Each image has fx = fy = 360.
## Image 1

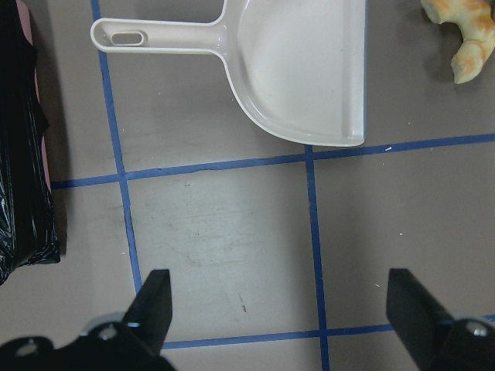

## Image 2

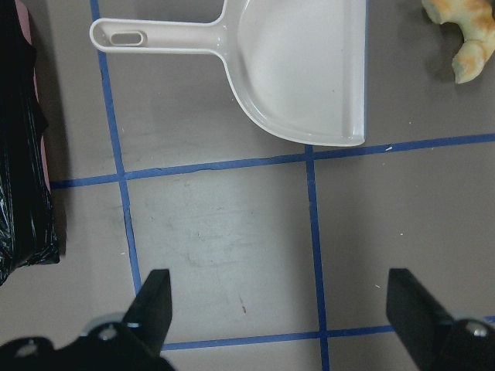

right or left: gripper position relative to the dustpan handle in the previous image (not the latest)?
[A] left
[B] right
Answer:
B
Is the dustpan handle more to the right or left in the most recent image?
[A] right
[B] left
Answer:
B
